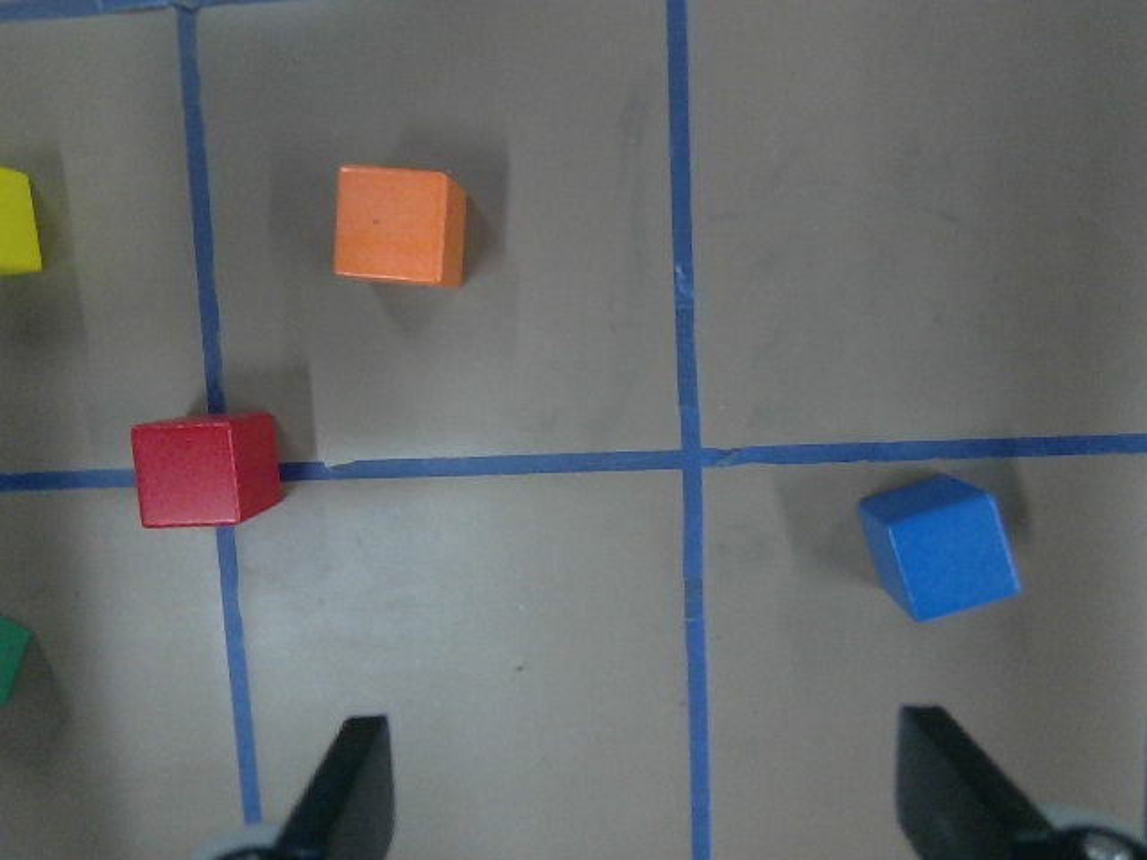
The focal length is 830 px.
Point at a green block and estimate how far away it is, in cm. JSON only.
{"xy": [13, 636], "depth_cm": 44.1}
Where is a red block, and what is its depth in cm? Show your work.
Position in the image: (205, 470)
Opposite edges: (201, 418), (213, 523)
Size in the image = √((213 − 201)² + (523 − 418)²) = 106 px
Actual size ≈ 4.9 cm
Depth = focal length × actual size ÷ size in the image = 830 × 4.9 ÷ 106 = 38.4 cm
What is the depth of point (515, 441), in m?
0.427
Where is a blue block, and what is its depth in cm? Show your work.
Position in the image: (938, 541)
Opposite edges: (920, 483), (958, 610)
Size in the image = √((958 − 920)² + (610 − 483)²) = 133 px
Actual size ≈ 6.3 cm
Depth = focal length × actual size ÷ size in the image = 830 × 6.3 ÷ 133 = 39.3 cm
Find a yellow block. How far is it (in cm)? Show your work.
Position in the image: (18, 215)
Opposite edges: (21, 174), (21, 273)
Size in the image = 273 − 174 = 99 px
Actual size ≈ 5.1 cm
Depth = focal length × actual size ÷ size in the image = 830 × 5.1 ÷ 99 = 42.8 cm
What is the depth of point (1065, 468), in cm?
41.6
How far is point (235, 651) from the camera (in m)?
0.447
